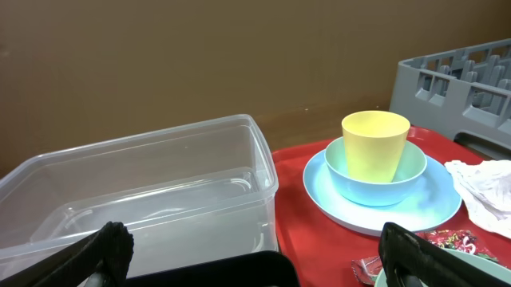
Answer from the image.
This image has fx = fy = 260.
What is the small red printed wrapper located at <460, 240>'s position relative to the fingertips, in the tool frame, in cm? 21 cm right / 13 cm down / 12 cm forward
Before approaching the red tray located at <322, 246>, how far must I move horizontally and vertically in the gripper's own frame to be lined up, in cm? 7 cm right / 15 cm down
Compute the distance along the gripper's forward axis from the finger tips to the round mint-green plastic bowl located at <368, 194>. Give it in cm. 18 cm
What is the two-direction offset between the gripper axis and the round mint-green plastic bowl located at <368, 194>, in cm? 13 cm right / 11 cm down
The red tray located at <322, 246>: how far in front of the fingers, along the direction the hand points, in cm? 13 cm
